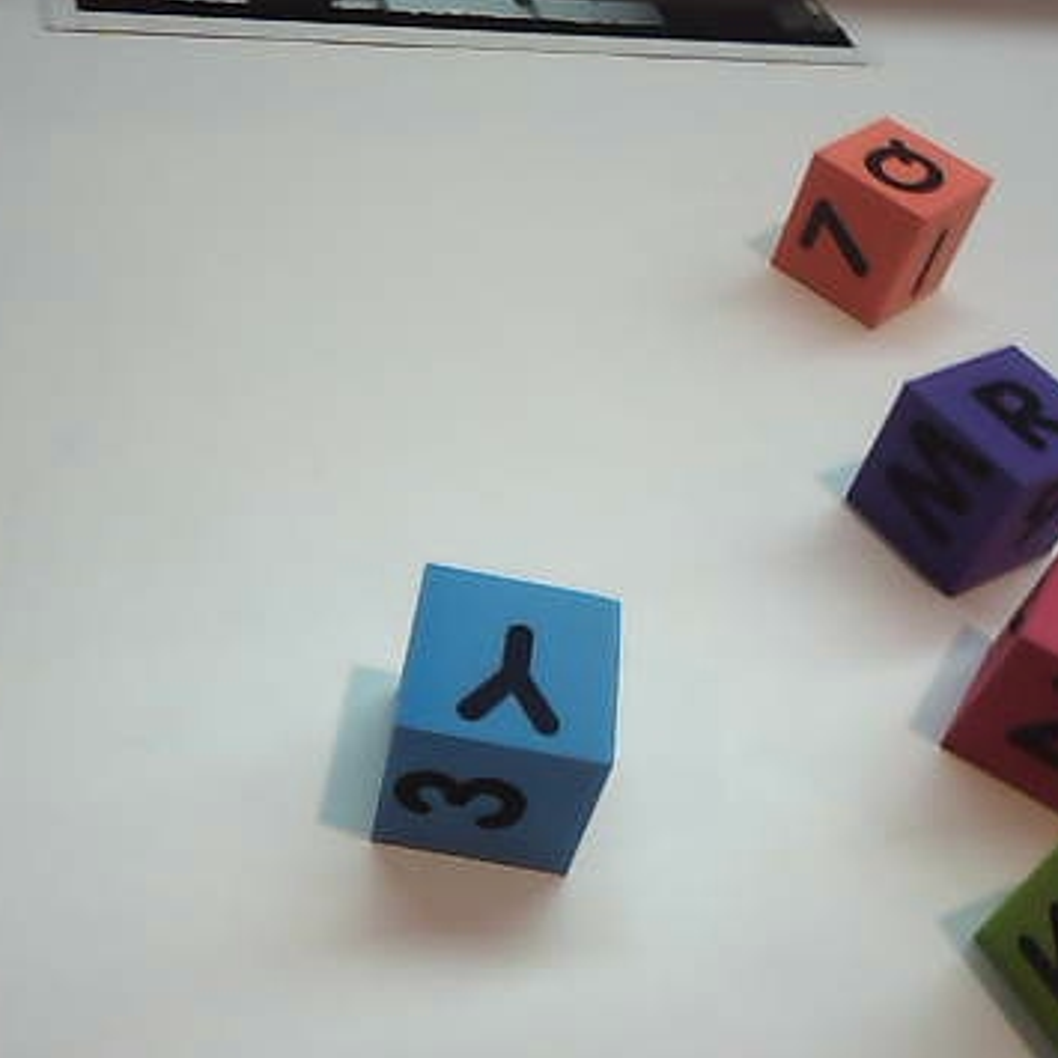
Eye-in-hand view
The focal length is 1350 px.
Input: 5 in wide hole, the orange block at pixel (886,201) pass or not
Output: Yes.
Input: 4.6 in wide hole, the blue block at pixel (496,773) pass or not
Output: Yes.
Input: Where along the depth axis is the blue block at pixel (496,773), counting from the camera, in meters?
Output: It's roughly 0.306 m from the lens.
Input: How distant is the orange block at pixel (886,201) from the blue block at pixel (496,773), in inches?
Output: It's about 11.6 in.
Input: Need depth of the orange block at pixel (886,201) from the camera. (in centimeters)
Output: 49.1 cm, roughly.
